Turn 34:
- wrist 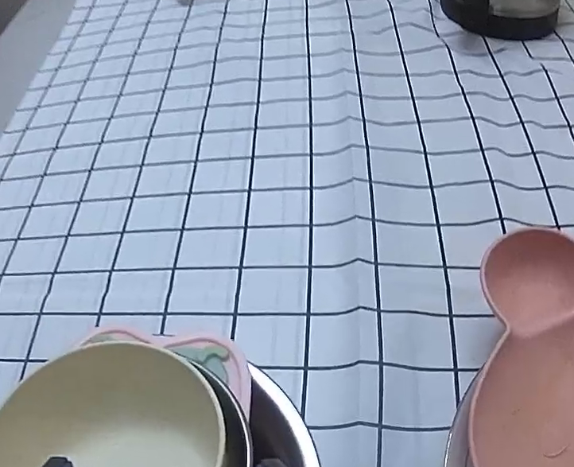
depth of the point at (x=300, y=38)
58.9 cm
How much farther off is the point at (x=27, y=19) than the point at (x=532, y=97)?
24.9 cm
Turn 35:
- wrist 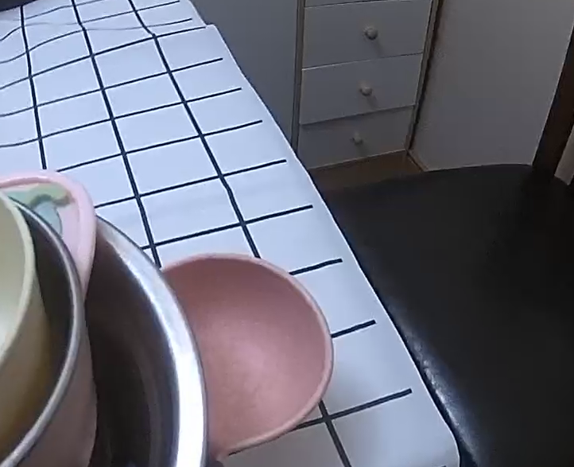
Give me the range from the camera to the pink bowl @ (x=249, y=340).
19.8 cm
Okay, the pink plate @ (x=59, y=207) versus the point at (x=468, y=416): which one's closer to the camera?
the pink plate @ (x=59, y=207)
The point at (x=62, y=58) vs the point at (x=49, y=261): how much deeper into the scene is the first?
27.1 cm
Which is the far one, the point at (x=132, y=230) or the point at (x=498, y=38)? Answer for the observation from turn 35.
the point at (x=498, y=38)
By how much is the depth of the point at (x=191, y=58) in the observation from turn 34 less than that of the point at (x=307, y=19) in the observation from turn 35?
43.0 cm
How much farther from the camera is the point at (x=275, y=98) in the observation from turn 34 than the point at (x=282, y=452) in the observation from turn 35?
30.6 cm
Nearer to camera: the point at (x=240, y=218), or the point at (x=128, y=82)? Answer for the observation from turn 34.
the point at (x=240, y=218)
